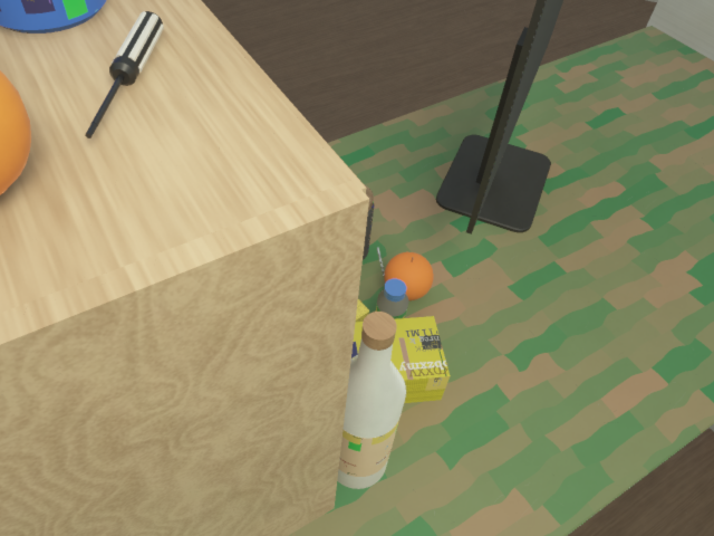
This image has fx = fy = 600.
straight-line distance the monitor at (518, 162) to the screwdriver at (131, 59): 887 millimetres
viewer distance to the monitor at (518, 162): 1131 millimetres
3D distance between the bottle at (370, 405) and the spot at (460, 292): 399 millimetres
